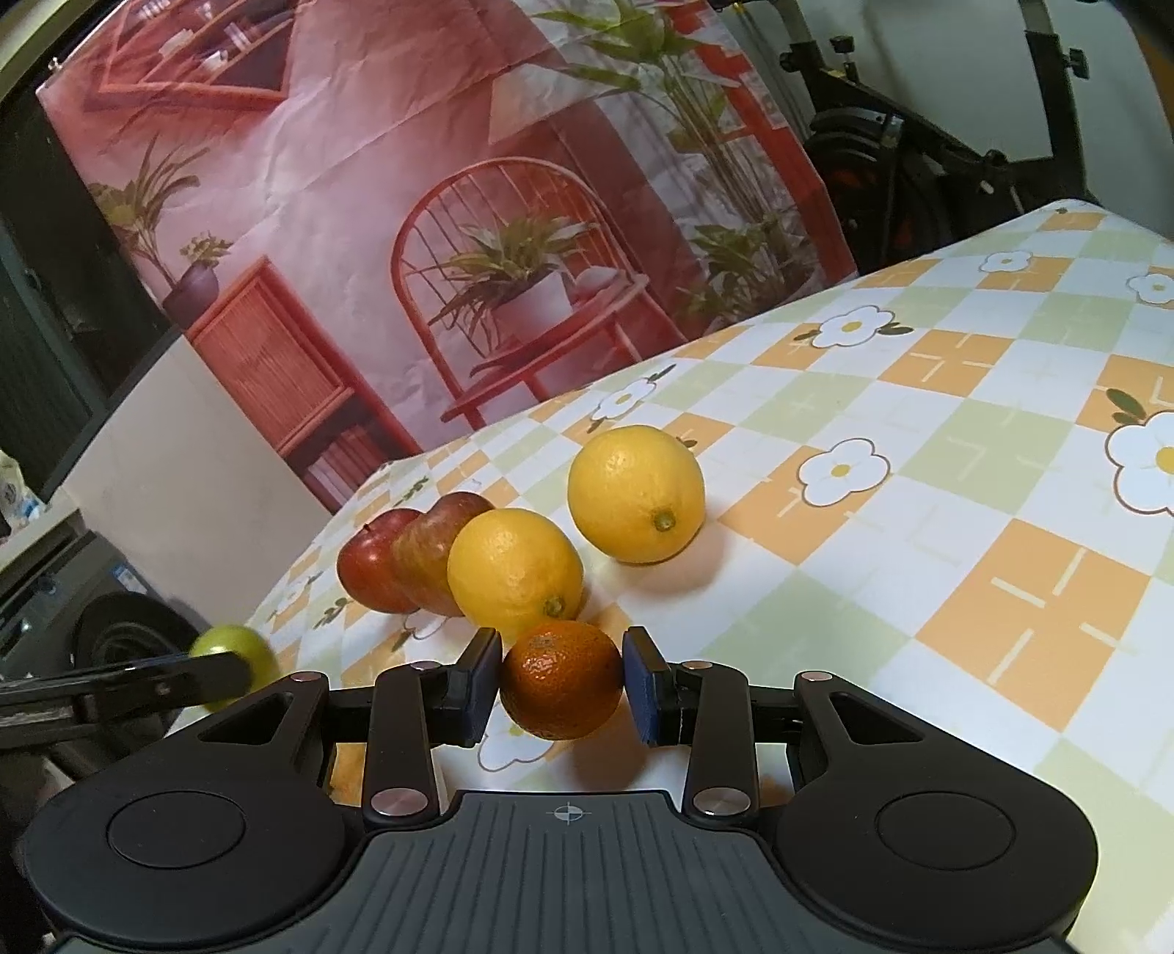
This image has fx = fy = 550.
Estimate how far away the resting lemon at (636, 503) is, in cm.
21.9
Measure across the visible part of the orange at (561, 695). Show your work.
Physical size ≈ 3.2 cm
Edges: (561, 621), (561, 740)
Size in the image = 740 − 621 = 119 px
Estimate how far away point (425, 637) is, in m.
0.30
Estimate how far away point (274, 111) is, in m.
0.67
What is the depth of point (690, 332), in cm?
102.5
